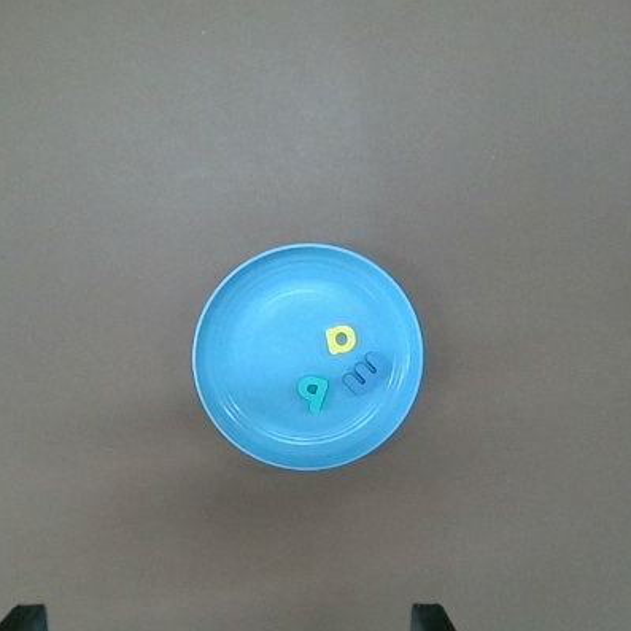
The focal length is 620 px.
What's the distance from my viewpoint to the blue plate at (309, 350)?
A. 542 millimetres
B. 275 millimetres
A
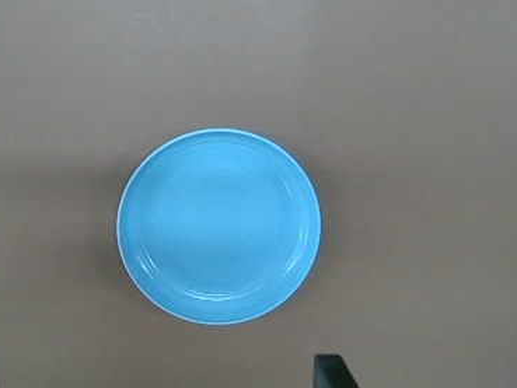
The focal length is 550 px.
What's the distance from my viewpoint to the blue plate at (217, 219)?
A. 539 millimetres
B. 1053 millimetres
A
